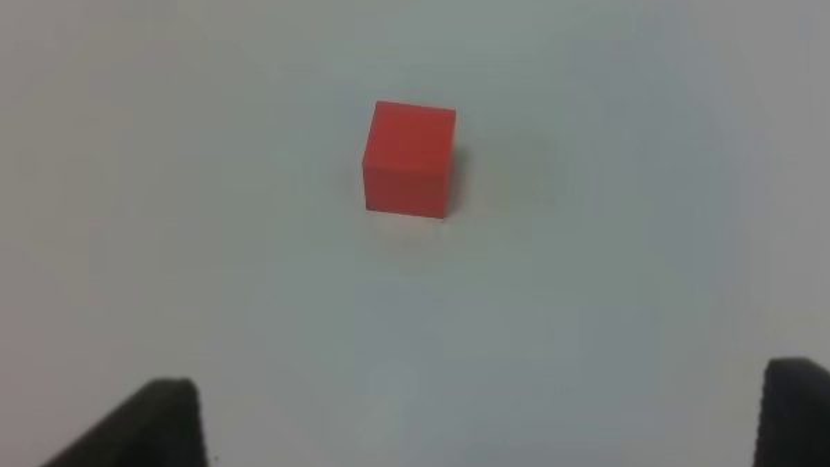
1. Is the gripped red cube located at column 408, row 157 within 0.04 metres of the gripper's line of approach?
no
2. How far must I push the gripper forward so the fingertips line up with the gripped red cube located at column 408, row 157? No need to be exact. Use a full sentence.
Projected onto the approach axis, the distance from the fingertips to the gripped red cube located at column 408, row 157 comes to 0.26 metres.
